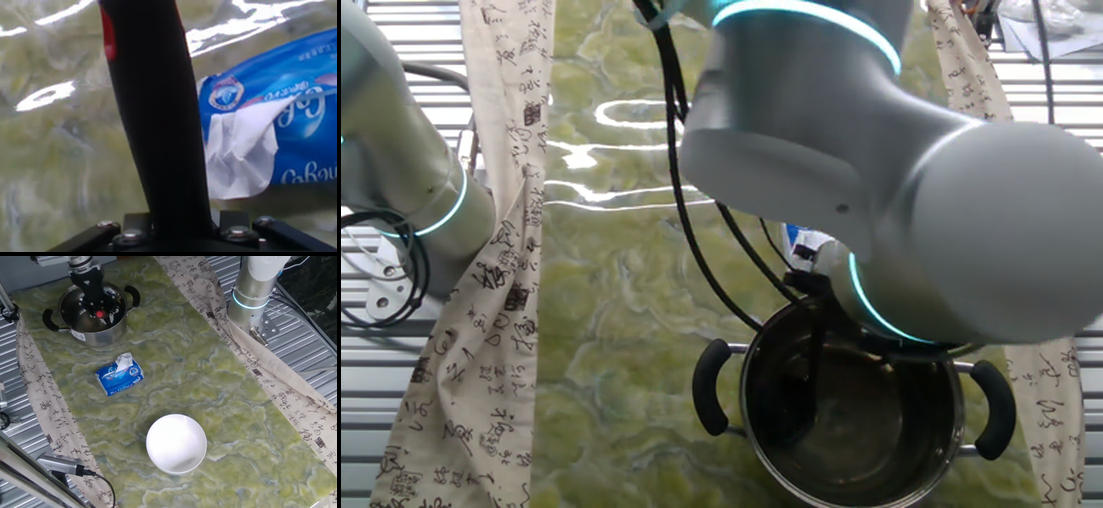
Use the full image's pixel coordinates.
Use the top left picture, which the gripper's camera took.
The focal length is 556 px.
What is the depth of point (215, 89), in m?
0.452
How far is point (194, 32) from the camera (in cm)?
51.8
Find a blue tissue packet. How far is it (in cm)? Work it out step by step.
Location: (302, 115)
Edge pixels: (268, 51), (313, 182)
Size in pixels = sqrt((313 - 268)^2 + (182 - 51)^2) = 139 px
True size ≈ 10.7 cm
Depth = focal length * true size / size in pixels = 556 * 10.7 / 139 = 42.8 cm
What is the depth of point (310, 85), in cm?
40.7
